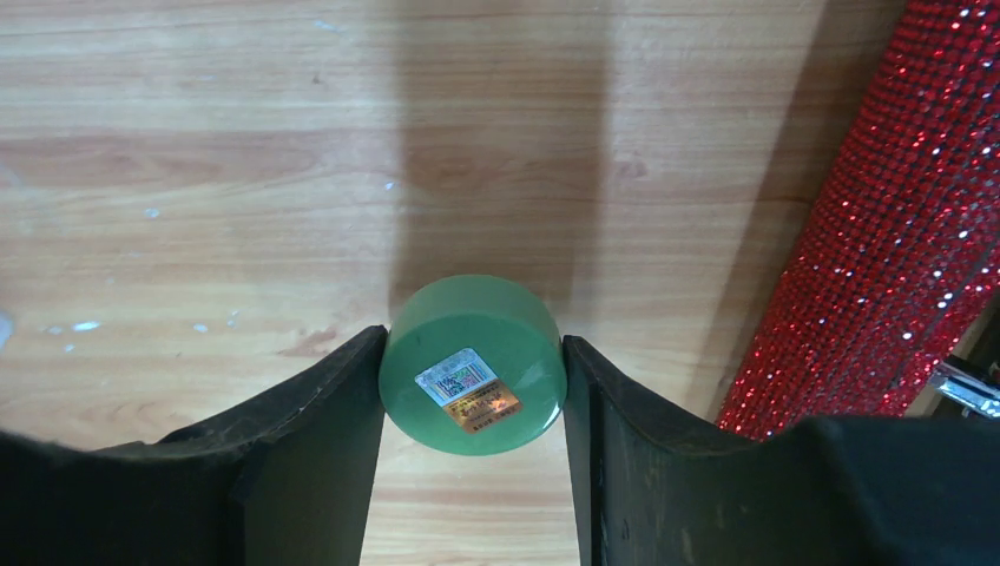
sideways offset the red glitter microphone vs gripper
Measure in centimeters. No need to be exact.
Answer: Approximately 9 cm to the right.
The green bottle: nearer than 0.9 cm to the end effector's fingertips?
Answer: no
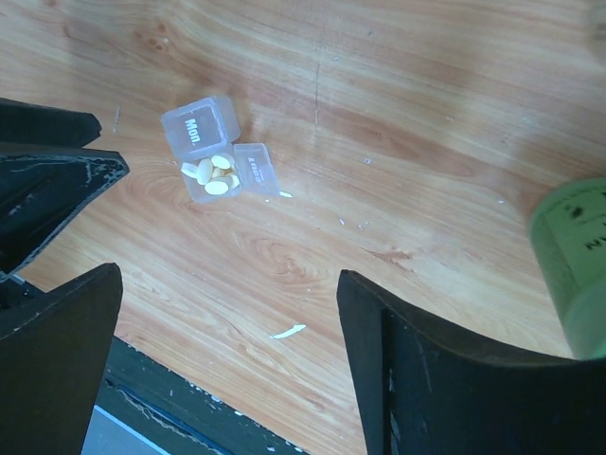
sideways offset the green bottle vs gripper
Measure in centimeters. No need to be exact.
Answer: Approximately 14 cm to the right.
